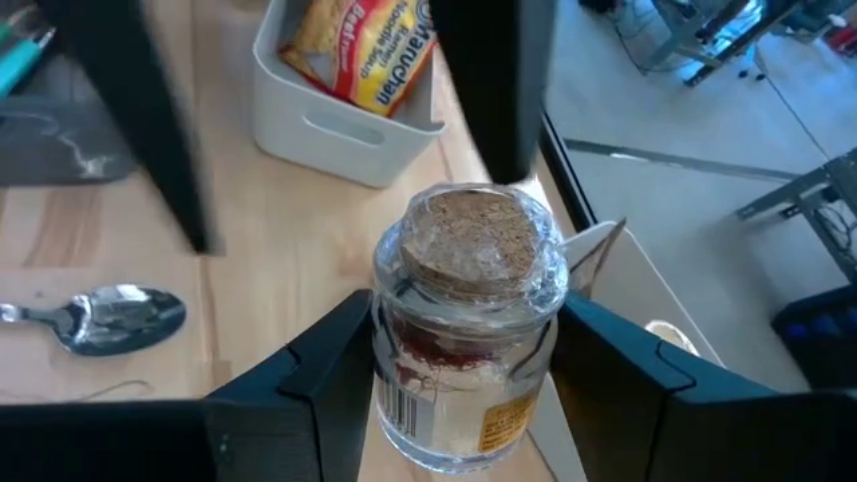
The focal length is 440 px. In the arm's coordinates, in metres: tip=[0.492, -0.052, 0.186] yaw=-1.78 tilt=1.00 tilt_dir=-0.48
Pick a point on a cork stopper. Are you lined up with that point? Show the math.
Cork stopper: pixel (469, 245)
Where the gripper would land, going straight down: (468, 312)
Offset right in the image ≈ -0.015 m
Offset up in the image ≈ -0.001 m
Image right, in the arm's axes = (cos(yaw), sin(yaw)) = (cos(-1.78), sin(-1.78)) = (-0.208, -0.978)
Image up, in the arm's axes = (-sin(yaw), cos(yaw)) = (0.978, -0.208)
Move = offset right × image right + offset up × image up = -0.015 × (-0.208, -0.978) + (-0.001) × (0.978, -0.208) = (0.002, 0.015) m
Goal = tip + move = (0.492, -0.052) + (0.002, 0.015) = (0.494, -0.037) m
Distance to move = √(0.002² + 0.015²) = 0.015 m
Lined up (within 0.02 m)? 0.015 < 0.02, so yes
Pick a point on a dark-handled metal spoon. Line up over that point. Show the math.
Dark-handled metal spoon: pixel (121, 319)
Where the gripper would land, going straight down: (468, 312)
Offset right in the image ≈ -0.115 m
Offset up in the image ≈ 0.045 m
Image right, in the arm's axes = (cos(yaw), sin(yaw)) = (cos(-1.78), sin(-1.78)) = (-0.208, -0.978)
Image up, in the arm's axes = (-sin(yaw), cos(yaw)) = (0.978, -0.208)
Move = offset right × image right + offset up × image up = -0.115 × (-0.208, -0.978) + 0.045 × (0.978, -0.208) = (0.068, 0.103) m
Goal = tip + move = (0.492, -0.052) + (0.068, 0.103) = (0.560, 0.051) m
Distance to move = √(0.068² + 0.103²) = 0.123 m
Lined up before the move (within 0.02 m)? 0.123 ≥ 0.02, so no
